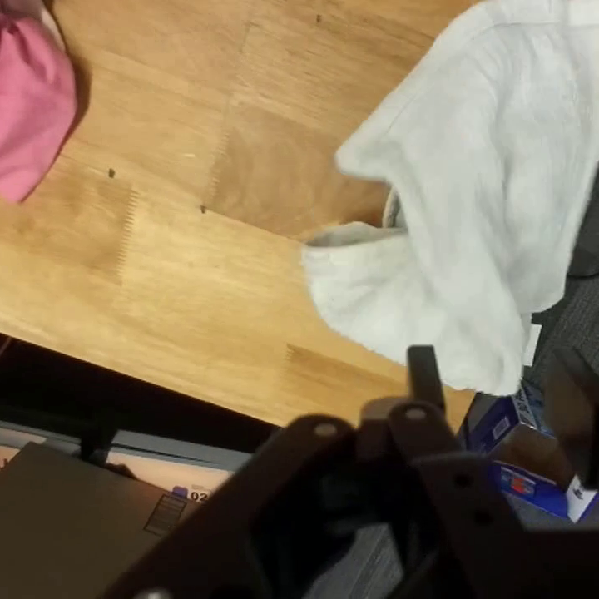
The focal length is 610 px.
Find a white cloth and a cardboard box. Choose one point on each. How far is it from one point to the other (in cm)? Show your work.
White cloth: pixel (478, 138), depth ≈ 36.2 cm
Cardboard box: pixel (65, 521), depth ≈ 82.1 cm
Gap in the image plane ≈ 62.2 cm
Depth gap = 82.1 - 36.2 = 45.9 cm
Total distance = √(gap in the image plane² + depth gap²) = √(62.2² + 45.9²) = 77.3 cm
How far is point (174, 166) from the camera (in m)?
0.41
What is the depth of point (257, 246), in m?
0.43
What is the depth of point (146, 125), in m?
0.41
